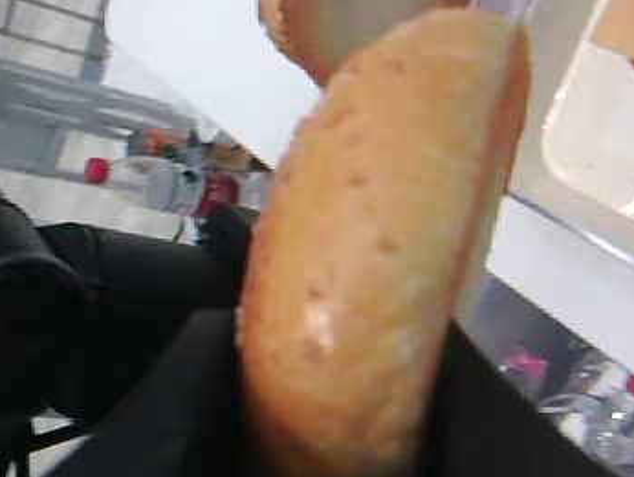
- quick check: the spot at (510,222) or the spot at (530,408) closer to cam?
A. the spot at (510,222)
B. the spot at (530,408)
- B. the spot at (530,408)
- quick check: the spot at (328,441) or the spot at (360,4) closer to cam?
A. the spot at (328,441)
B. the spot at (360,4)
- A. the spot at (328,441)
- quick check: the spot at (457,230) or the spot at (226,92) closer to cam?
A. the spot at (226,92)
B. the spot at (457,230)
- B. the spot at (457,230)
